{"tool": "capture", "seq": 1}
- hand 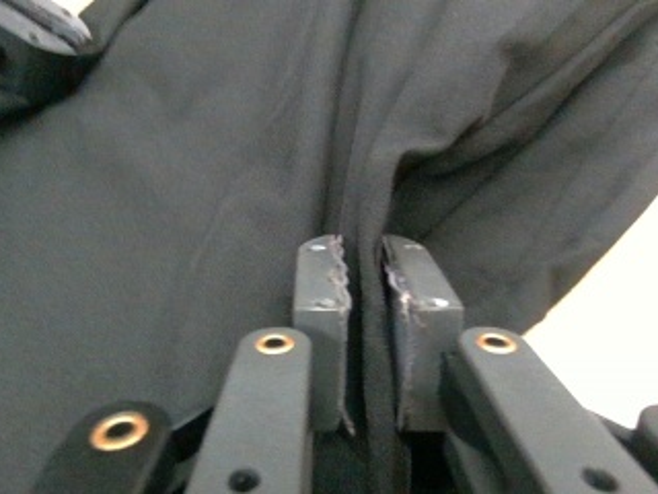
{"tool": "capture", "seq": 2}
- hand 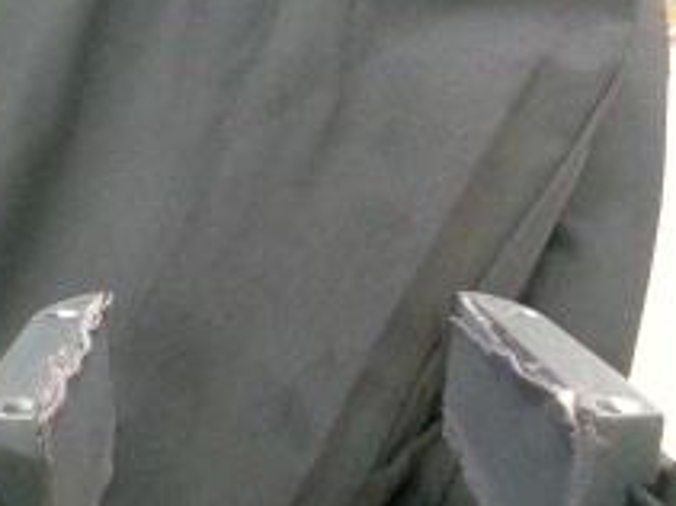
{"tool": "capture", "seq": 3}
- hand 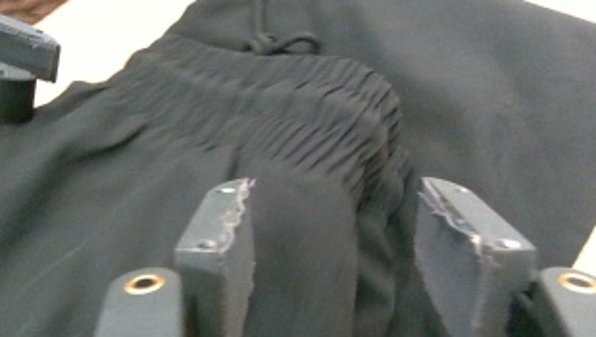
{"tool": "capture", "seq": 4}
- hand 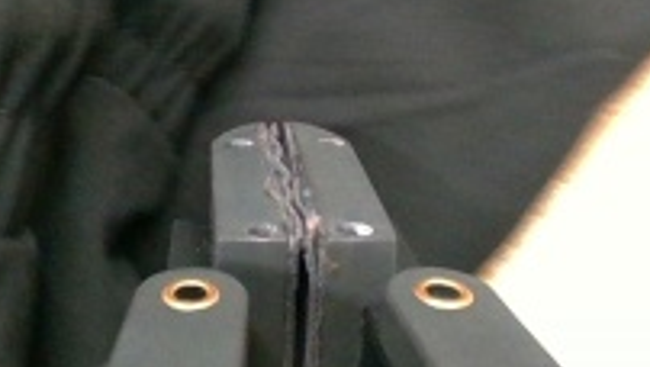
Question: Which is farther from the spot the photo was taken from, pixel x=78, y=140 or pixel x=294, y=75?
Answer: Pixel x=294, y=75

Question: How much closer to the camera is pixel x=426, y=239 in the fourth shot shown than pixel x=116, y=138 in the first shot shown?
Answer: 41mm

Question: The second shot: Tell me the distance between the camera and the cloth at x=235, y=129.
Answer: 184mm

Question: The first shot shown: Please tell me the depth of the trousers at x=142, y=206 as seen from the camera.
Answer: 152mm

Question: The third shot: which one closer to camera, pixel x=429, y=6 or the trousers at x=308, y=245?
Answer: The trousers at x=308, y=245

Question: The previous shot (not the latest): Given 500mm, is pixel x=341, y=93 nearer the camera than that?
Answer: Yes

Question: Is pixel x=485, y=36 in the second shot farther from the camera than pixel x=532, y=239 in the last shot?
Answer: Yes

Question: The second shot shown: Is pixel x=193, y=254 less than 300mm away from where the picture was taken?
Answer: Yes

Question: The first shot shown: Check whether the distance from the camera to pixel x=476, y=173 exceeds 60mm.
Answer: Yes

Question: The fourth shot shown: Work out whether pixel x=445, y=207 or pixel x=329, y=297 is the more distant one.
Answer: Pixel x=445, y=207

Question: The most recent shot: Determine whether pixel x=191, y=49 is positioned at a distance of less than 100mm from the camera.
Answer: No

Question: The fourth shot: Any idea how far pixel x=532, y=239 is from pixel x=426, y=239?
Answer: 17mm

